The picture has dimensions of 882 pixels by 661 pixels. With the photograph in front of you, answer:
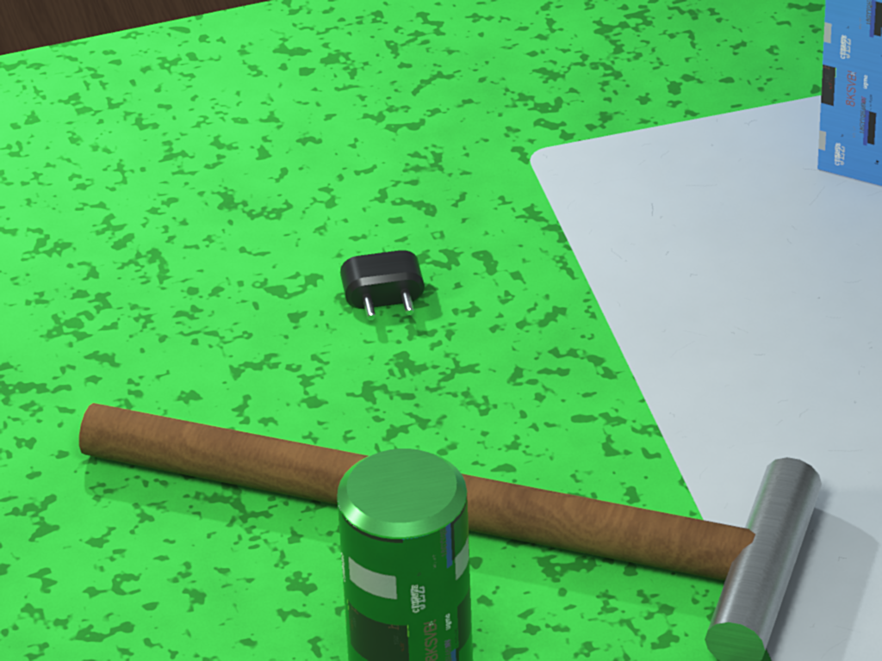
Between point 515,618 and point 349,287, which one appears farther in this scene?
point 349,287

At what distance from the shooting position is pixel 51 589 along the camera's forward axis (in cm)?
156.6

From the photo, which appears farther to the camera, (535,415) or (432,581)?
(535,415)

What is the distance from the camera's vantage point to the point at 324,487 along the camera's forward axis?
158.8 centimetres

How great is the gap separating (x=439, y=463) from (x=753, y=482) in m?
0.23

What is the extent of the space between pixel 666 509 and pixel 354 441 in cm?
15.3

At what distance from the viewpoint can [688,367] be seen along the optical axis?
5.476 ft

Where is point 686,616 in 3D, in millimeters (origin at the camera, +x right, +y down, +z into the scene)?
(109, 127, 1541)

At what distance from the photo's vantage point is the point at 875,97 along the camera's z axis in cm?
173.9

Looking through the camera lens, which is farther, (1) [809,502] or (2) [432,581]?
(1) [809,502]

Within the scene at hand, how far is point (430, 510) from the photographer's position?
140.3cm

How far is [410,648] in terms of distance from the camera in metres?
1.44

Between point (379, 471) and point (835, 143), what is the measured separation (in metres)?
0.44

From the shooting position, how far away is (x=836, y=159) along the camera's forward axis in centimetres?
177.5

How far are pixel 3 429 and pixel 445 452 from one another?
211 mm

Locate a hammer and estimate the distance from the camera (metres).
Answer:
[515,511], 1.564 metres

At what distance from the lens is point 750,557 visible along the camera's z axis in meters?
1.53

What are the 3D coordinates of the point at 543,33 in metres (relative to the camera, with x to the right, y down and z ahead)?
(0.055, -0.161, 1.885)
